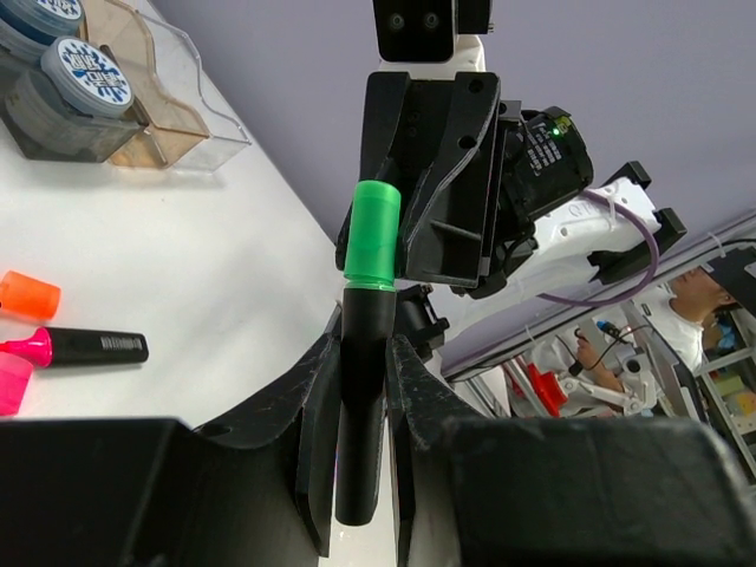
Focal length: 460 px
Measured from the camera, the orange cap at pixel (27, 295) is 30 cm away.
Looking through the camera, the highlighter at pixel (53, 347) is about 29 cm away.
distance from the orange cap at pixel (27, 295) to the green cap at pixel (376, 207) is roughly 27 cm
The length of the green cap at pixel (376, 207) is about 3 cm.
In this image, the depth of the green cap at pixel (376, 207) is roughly 15 cm.
